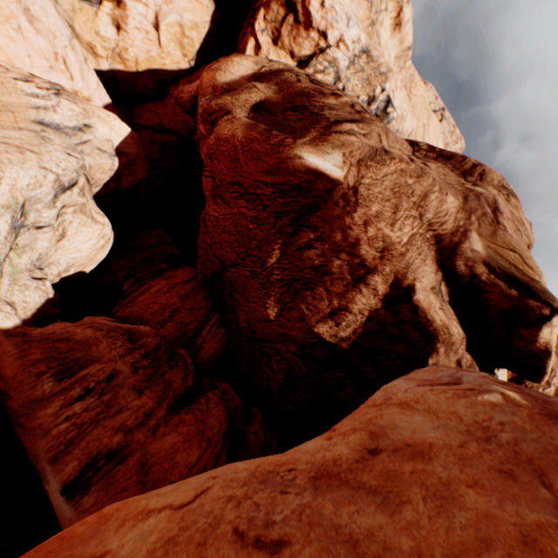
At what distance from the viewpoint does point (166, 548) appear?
2867 millimetres

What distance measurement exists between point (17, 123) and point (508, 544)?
564 inches

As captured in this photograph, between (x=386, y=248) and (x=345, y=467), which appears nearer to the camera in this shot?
(x=345, y=467)

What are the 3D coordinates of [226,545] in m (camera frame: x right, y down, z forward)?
(-0.56, 2.80, 2.94)

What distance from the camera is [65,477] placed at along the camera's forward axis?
583cm

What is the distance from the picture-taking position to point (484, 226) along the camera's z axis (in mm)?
11242

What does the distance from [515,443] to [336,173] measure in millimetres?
8159

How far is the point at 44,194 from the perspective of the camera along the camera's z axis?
8547 mm

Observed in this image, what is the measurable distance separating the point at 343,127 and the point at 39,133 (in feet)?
33.5

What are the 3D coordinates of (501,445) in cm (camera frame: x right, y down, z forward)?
(383, 287, 479)

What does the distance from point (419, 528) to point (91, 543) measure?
3898mm

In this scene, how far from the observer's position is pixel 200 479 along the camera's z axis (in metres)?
3.95

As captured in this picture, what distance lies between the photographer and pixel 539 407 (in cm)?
577

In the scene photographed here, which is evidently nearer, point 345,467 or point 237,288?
point 345,467

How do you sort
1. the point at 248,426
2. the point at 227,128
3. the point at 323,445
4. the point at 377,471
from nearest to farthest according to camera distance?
the point at 377,471 → the point at 323,445 → the point at 248,426 → the point at 227,128

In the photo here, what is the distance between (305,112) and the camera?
11.7 metres

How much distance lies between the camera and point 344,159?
962cm

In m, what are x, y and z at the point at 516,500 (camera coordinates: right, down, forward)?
(3.27, 3.04, 3.84)

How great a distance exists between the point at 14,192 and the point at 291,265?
8.39 metres

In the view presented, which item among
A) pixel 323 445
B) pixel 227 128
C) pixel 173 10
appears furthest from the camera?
pixel 173 10

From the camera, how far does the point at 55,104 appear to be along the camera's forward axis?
9.94 metres

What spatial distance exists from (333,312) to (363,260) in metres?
2.26
